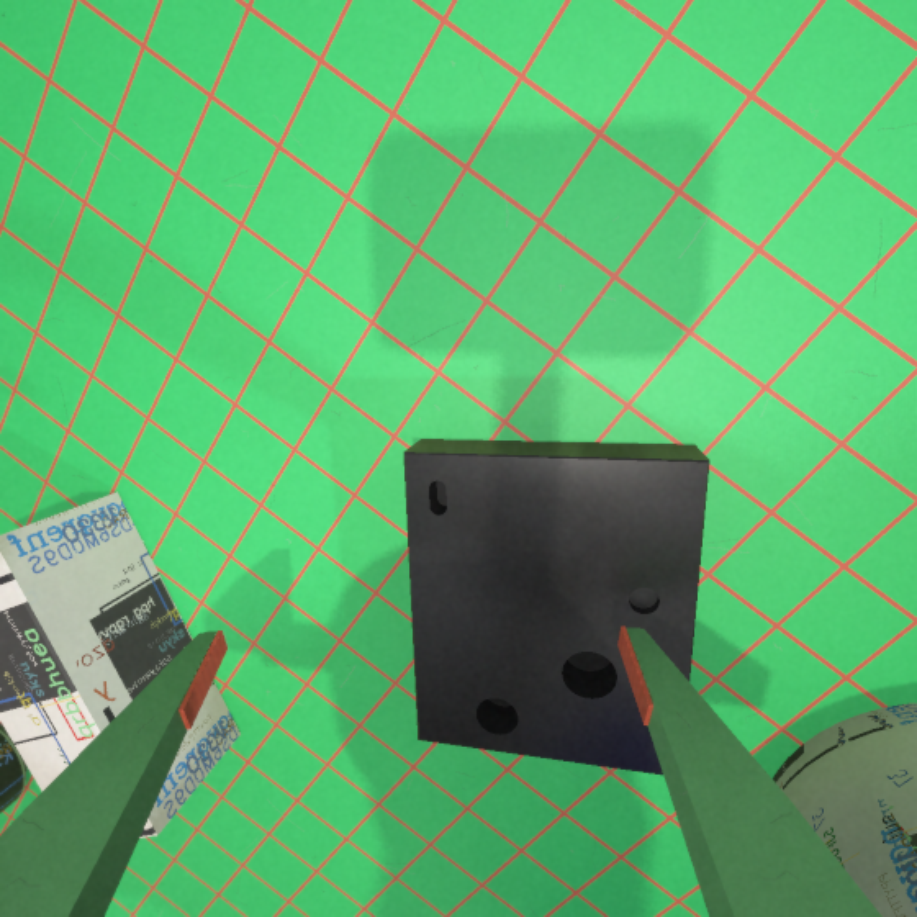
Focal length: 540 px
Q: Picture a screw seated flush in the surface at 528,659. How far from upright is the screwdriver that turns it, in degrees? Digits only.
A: 0
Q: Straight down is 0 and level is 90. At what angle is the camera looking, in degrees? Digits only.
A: 19
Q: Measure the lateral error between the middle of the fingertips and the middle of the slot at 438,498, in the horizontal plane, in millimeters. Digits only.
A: 30
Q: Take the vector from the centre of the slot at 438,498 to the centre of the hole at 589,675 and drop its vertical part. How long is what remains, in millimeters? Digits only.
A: 70
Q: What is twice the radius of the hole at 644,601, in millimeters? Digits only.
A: 8
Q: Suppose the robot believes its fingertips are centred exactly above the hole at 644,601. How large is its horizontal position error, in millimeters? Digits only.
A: 58
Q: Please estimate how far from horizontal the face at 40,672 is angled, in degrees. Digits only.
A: 0
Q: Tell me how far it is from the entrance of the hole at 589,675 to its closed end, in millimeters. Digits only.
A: 14
